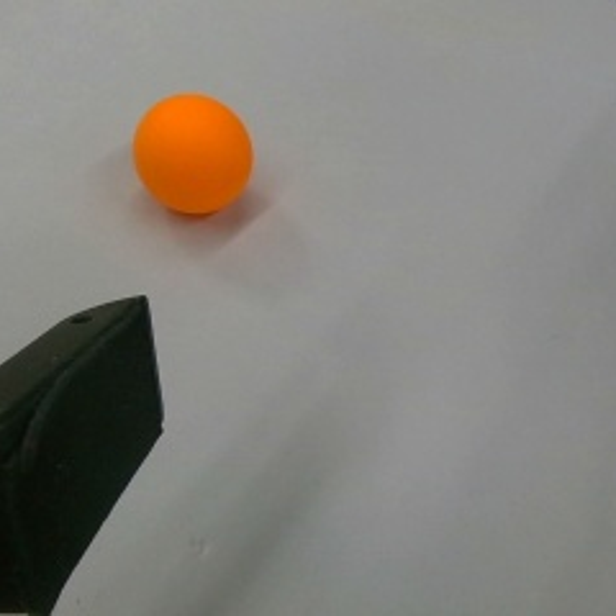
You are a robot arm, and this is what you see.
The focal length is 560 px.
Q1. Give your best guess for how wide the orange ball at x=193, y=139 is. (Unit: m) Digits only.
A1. 0.038

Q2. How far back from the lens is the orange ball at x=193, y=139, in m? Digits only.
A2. 0.180

